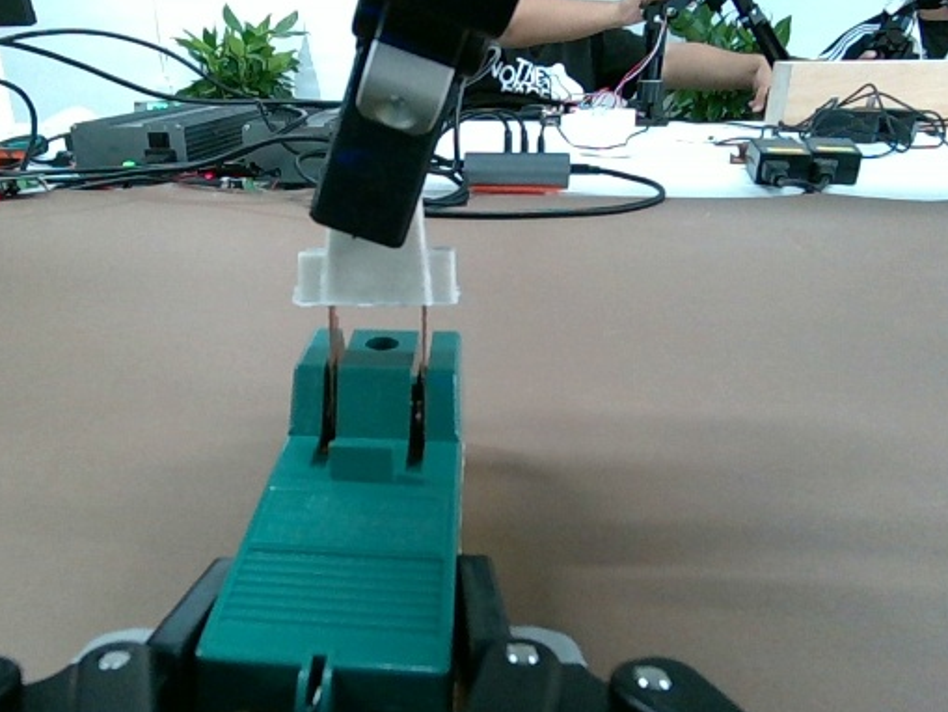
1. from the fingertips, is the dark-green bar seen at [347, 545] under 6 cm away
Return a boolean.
true
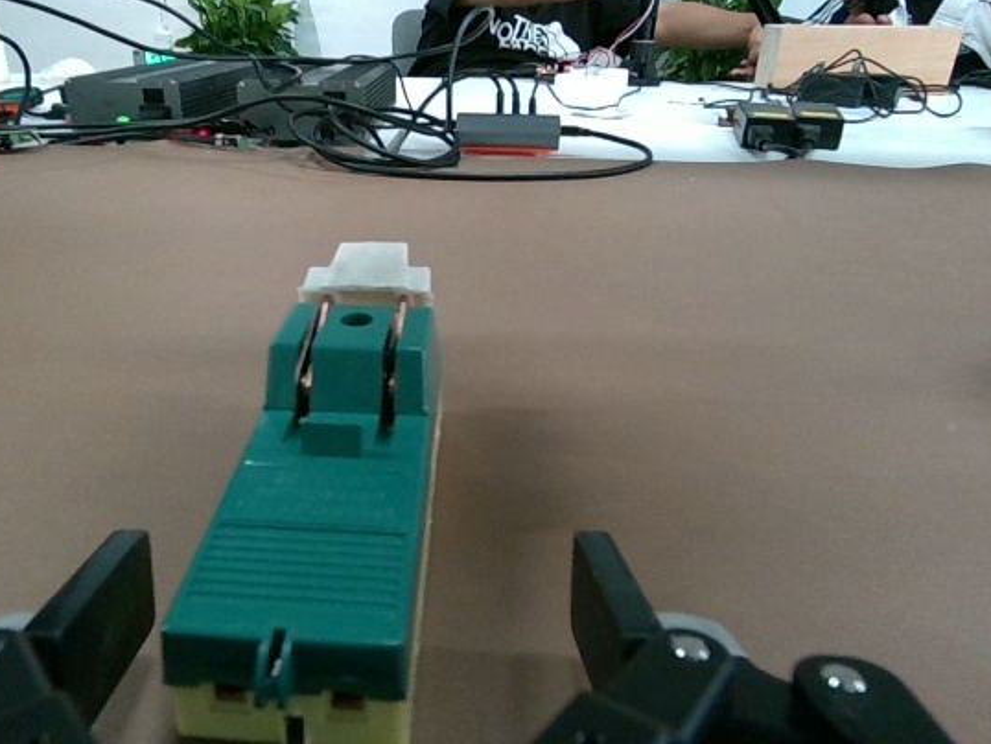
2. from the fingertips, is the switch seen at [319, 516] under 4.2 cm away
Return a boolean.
true
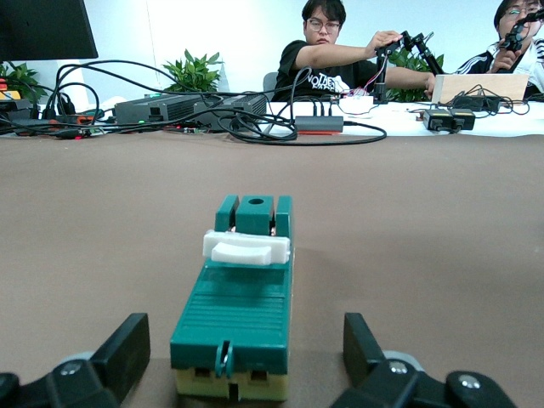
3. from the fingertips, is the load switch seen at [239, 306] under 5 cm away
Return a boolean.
true
